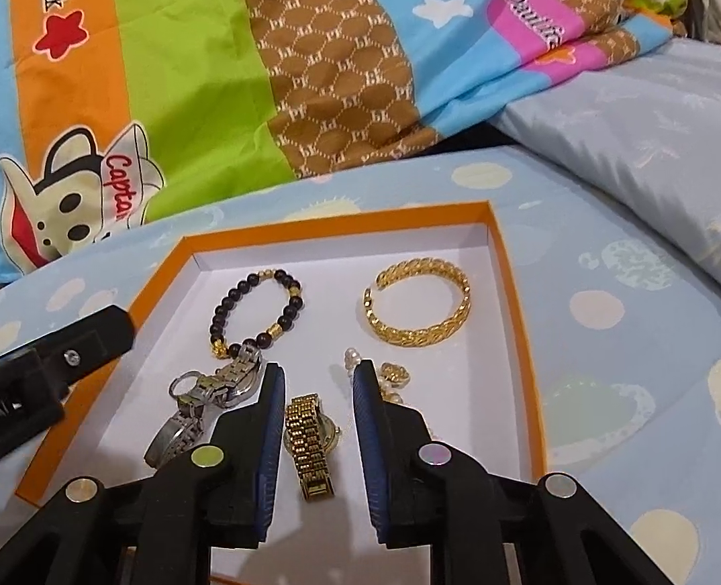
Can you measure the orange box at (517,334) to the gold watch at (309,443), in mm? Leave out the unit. 93
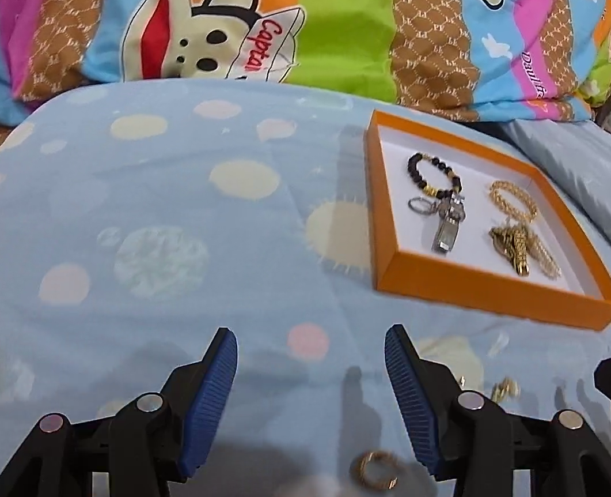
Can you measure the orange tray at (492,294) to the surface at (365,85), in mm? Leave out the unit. 321
